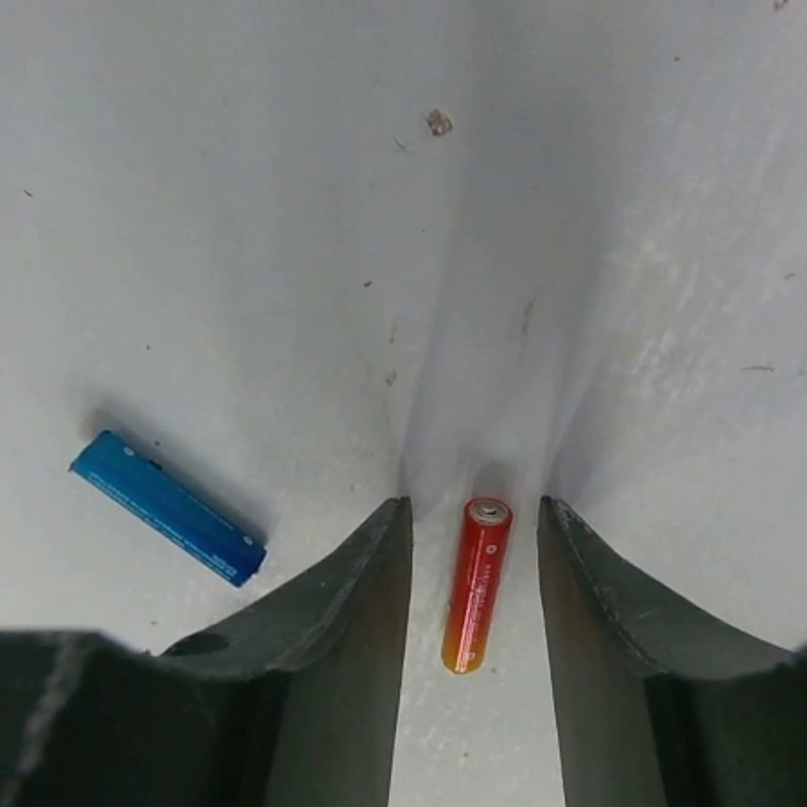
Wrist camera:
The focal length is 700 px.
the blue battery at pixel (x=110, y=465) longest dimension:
0.043 m.
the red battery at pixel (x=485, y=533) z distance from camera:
0.144 m.
